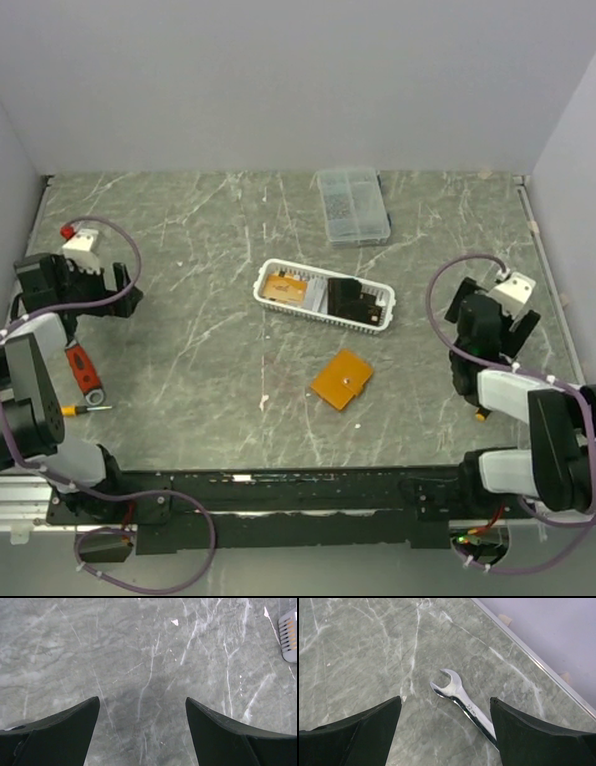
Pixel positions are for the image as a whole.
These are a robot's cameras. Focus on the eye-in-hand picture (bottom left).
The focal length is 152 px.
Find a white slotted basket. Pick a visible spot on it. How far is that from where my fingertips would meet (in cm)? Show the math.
Where the fingertips would meet: at (141, 700), depth: about 14.9 cm
White slotted basket: at (289, 636), depth: about 24.9 cm
Ahead = object depth - fingertip depth = 24.9 - 14.9 = 10.0 cm
Right of the fingertips: about 24.0 cm
Down from the fingertips: about -9.4 cm
Straight-line distance = sqrt(ahead^2 + right^2 + down^2) = sqrt(10.0^2 + 24.0^2 + (-9.4)^2) = 27.6 cm
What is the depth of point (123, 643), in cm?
21.8
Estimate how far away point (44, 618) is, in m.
0.205
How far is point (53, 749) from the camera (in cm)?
7.8
